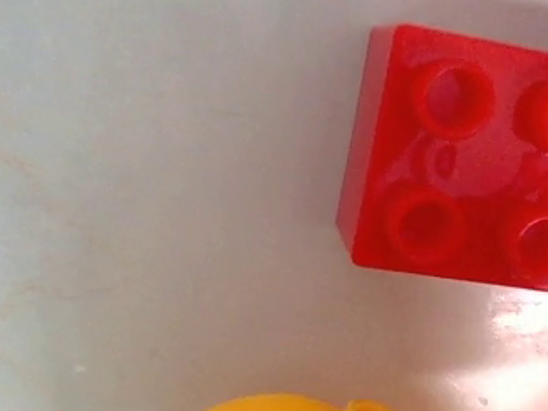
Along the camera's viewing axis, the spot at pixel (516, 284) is 87 millimeters out.
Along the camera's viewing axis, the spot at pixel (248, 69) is 98 millimeters out.
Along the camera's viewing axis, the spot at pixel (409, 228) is 85 millimeters out.
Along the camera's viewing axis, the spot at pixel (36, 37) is 97 millimeters out.
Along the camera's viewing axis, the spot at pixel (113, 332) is 108 millimeters out.
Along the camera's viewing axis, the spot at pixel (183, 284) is 106 millimeters out.
